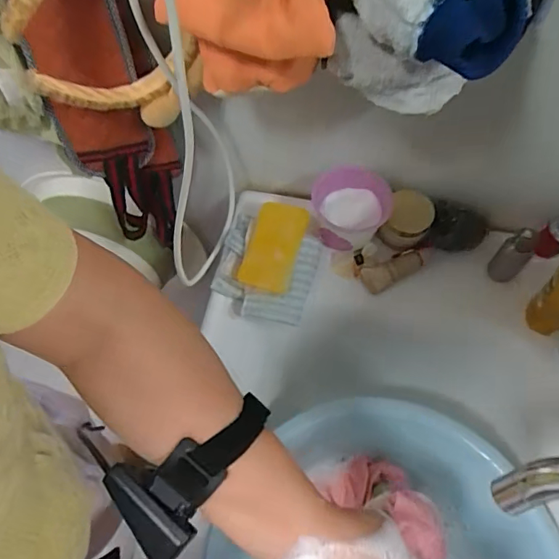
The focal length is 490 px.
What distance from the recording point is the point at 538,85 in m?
0.504

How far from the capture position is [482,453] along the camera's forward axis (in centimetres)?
49.1

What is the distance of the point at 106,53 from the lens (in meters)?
0.428

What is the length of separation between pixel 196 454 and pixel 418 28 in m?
0.298

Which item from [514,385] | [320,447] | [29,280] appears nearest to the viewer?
[29,280]

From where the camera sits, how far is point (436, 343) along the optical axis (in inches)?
23.46

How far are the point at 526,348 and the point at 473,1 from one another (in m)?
0.414

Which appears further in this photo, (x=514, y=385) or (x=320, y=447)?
(x=514, y=385)

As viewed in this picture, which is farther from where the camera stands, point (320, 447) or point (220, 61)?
point (320, 447)

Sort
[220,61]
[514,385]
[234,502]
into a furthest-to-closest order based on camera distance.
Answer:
[514,385]
[220,61]
[234,502]

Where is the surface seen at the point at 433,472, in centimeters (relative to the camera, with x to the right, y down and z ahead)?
(16.1, 20.2, 51.0)

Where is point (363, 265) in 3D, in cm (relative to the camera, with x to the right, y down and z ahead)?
(9.8, -1.6, 57.0)

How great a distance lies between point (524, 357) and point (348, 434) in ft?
0.780

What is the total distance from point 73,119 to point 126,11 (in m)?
0.129

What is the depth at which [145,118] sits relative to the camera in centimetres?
48.0

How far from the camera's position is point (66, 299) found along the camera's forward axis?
28.8 cm

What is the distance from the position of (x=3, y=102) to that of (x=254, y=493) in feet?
1.457

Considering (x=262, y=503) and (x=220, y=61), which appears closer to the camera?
(x=262, y=503)

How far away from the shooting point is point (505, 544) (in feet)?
1.535

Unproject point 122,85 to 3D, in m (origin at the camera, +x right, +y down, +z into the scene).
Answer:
(-0.146, -0.179, 0.449)

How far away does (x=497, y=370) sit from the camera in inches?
23.22

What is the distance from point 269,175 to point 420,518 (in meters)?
0.420

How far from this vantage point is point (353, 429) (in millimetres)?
519
